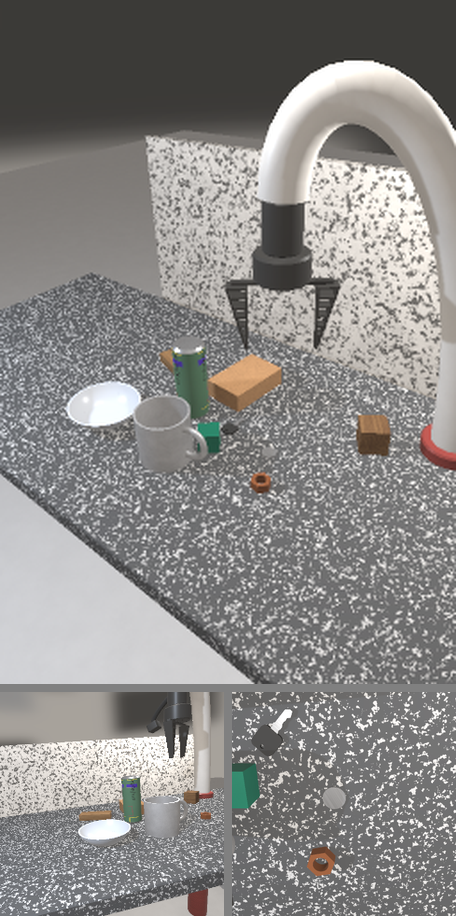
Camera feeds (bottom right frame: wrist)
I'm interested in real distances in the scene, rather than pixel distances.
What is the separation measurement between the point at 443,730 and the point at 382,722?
0.055m

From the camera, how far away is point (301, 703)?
0.817 ft

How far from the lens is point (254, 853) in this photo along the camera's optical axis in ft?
0.999

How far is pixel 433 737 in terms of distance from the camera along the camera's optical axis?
0.838ft

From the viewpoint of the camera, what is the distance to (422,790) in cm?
27.3

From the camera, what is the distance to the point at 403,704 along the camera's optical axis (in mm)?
246

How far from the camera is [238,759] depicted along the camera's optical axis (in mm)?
269

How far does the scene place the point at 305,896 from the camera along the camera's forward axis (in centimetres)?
32.3

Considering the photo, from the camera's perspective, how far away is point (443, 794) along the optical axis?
274mm

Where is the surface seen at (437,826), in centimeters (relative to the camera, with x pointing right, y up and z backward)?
(9.5, -2.3, -28.6)

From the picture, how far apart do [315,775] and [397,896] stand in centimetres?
16.6

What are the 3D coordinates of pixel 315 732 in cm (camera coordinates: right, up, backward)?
(-2.6, 6.5, -25.8)

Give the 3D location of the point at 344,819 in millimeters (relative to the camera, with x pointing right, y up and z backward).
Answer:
(0, -16, -287)

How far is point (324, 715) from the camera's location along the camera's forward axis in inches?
9.92
